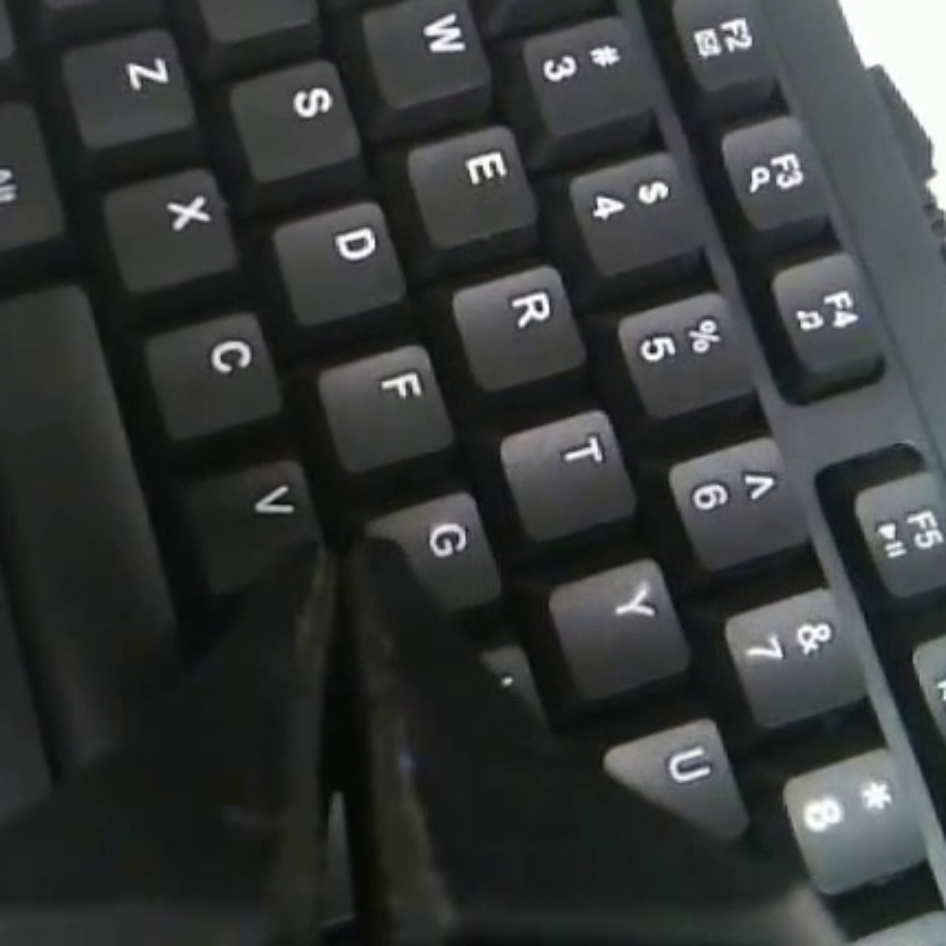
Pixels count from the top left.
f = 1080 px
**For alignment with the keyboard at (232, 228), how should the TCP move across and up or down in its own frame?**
left by 1.3 cm, then up by 4.3 cm

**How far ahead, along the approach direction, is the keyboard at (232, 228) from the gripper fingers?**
3.4 cm

